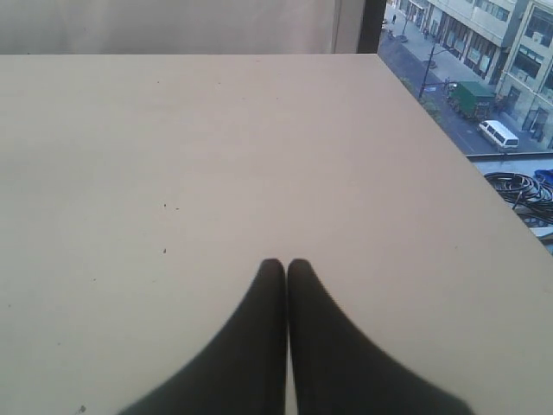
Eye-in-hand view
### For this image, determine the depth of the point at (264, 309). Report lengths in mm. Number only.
89

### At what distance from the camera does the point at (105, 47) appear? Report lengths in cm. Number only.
74.4

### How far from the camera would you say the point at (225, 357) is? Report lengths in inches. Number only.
2.8

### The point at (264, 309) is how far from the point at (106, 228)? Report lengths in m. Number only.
0.323

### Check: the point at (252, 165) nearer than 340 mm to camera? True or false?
false

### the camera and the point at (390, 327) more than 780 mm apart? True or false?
false

